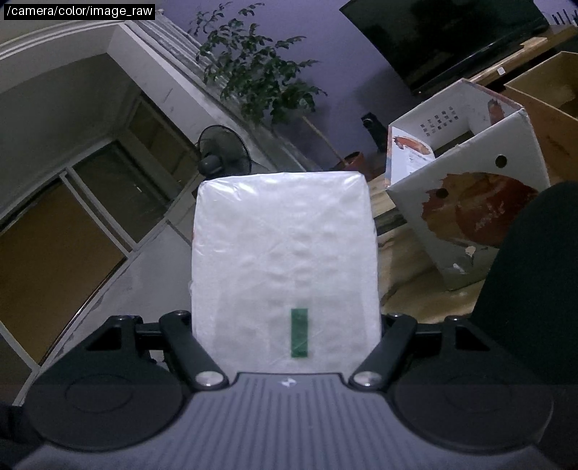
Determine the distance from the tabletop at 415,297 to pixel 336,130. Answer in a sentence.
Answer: The Euclidean distance from the tabletop at 415,297 to pixel 336,130 measures 162 cm.
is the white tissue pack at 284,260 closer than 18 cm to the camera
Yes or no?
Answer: yes
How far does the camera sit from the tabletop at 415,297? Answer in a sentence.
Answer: The estimated depth of the tabletop at 415,297 from the camera is 43 cm.
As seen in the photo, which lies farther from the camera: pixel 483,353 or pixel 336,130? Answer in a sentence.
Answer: Of pixel 483,353 and pixel 336,130, the more distant from the viewpoint is pixel 336,130.
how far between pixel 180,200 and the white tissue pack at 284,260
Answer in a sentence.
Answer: The Euclidean distance from pixel 180,200 to the white tissue pack at 284,260 measures 285 cm.
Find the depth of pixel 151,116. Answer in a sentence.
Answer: The distance between the lens and pixel 151,116 is 271 cm.
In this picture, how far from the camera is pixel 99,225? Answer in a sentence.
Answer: The z-distance from the camera to pixel 99,225 is 242 cm.
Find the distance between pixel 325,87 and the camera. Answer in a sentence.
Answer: From the lens, pixel 325,87 is about 162 cm away.
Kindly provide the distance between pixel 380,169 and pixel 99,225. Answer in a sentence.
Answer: The estimated distance from pixel 99,225 to pixel 380,169 is 281 cm.
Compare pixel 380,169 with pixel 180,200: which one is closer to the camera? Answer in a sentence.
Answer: Out of pixel 380,169 and pixel 180,200, closest to the camera is pixel 380,169.
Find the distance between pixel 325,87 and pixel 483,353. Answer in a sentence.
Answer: The straight-line distance between pixel 325,87 and pixel 483,353 is 189 cm.
